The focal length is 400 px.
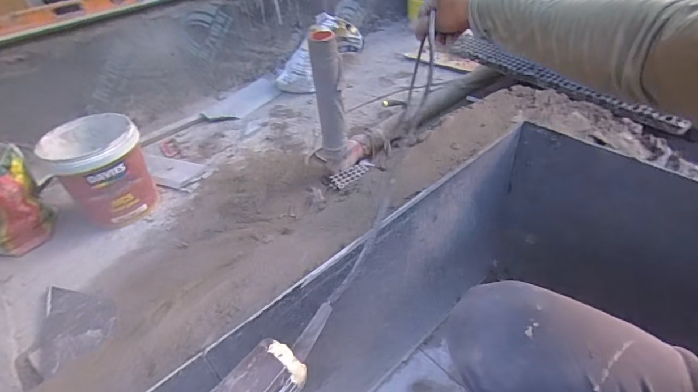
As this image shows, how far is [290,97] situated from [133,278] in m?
1.345

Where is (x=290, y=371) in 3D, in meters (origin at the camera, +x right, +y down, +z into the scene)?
(-0.048, 0.145, 0.329)

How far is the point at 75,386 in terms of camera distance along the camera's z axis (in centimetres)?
39.7

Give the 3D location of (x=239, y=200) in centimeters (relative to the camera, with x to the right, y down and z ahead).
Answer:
(-42.8, 1.7, 156.2)

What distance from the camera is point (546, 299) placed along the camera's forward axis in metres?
0.373

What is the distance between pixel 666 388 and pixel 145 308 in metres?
1.231

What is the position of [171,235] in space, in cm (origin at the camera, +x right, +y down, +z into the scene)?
(-63.6, 14.1, 143.1)

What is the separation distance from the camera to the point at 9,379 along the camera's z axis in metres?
0.961

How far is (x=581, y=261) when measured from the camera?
0.696 metres

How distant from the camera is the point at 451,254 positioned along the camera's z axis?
2.303 ft

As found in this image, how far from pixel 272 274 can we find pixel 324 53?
3.204ft

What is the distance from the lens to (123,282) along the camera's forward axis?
50.60 inches

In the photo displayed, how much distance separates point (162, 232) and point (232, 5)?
53.57 inches

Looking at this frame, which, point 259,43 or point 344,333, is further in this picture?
point 259,43

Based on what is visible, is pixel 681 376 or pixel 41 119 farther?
pixel 41 119

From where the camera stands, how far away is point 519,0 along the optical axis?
19.94 inches

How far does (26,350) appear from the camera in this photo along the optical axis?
1086 mm

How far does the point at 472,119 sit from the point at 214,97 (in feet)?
6.305

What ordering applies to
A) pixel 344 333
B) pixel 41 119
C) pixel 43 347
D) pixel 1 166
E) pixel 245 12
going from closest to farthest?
pixel 344 333 → pixel 43 347 → pixel 1 166 → pixel 41 119 → pixel 245 12

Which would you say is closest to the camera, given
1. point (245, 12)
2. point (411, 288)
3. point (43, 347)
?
point (411, 288)

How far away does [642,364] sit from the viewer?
0.354 meters

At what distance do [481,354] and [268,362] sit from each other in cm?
18.3
